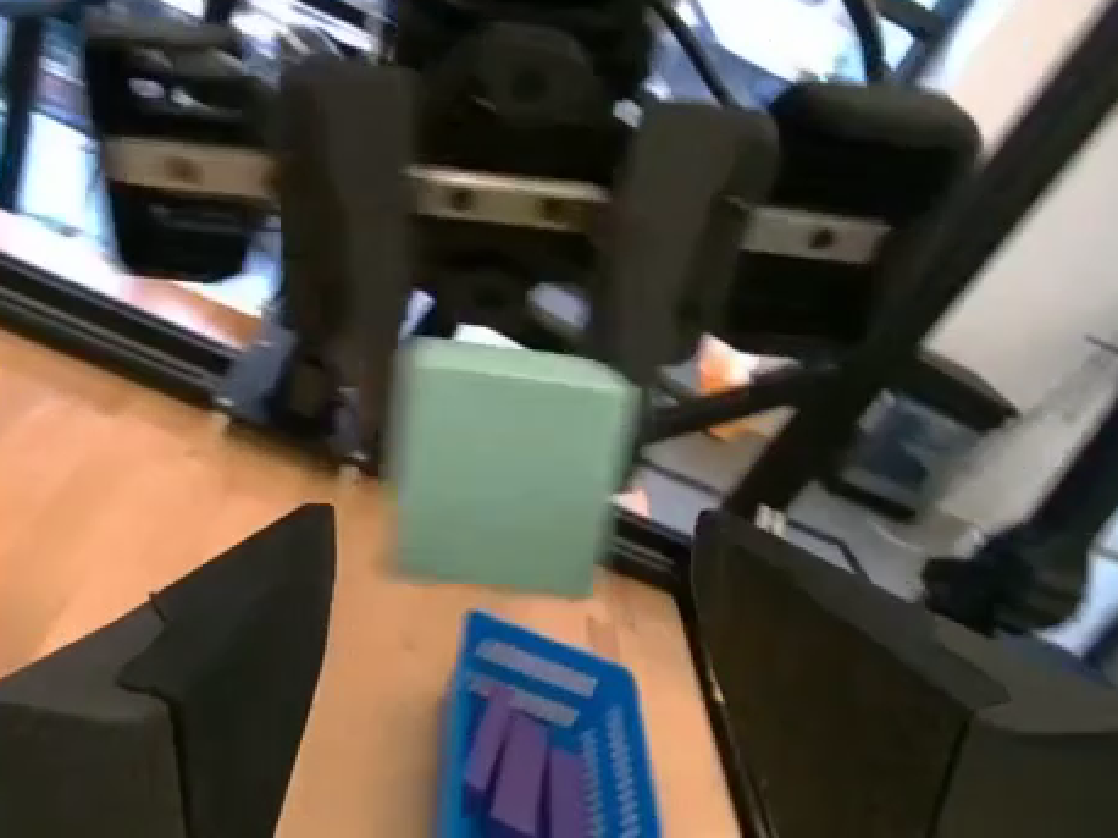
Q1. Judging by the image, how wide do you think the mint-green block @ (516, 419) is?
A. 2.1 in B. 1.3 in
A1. B.

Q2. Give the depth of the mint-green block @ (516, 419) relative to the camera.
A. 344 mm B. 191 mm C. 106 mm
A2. C.

